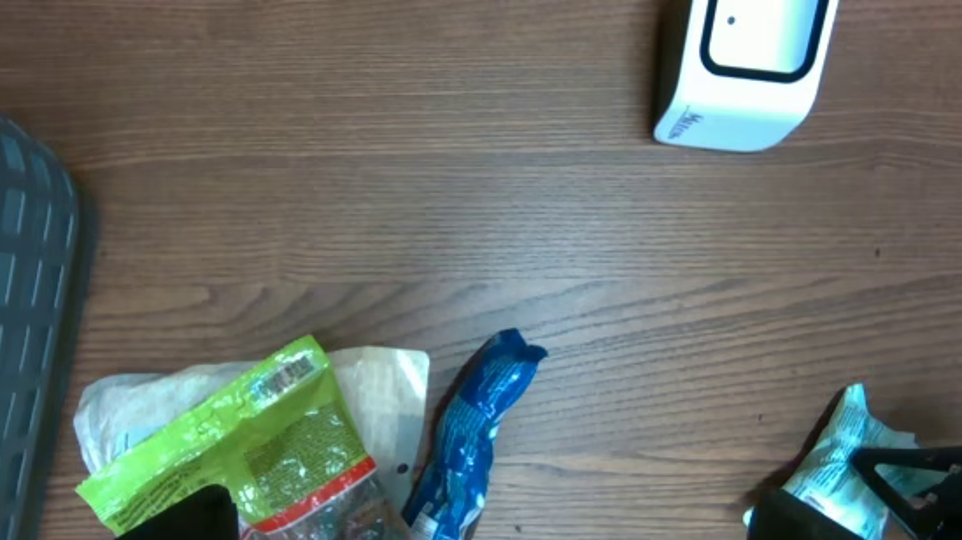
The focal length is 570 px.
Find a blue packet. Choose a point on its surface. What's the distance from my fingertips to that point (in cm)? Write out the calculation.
Where the fingertips would meet: at (478, 519), depth ≈ 9.5 cm
Blue packet: at (473, 447), depth ≈ 35.3 cm
Ahead = object depth − fingertip depth = 35.3 − 9.5 = 25.8 cm
Right of the fingertips ≈ -0.5 cm
Down from the fingertips ≈ 4.7 cm
Straight-line distance = √(ahead² + right² + down²) = √(25.8² + (-0.5)² + 4.7²) = 26.2 cm
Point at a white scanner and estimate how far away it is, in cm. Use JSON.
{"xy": [745, 71], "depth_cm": 34.8}
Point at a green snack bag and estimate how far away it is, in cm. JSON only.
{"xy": [272, 483], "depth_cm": 31.0}
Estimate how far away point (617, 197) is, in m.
0.407
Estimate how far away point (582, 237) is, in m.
0.404
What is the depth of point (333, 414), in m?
0.333
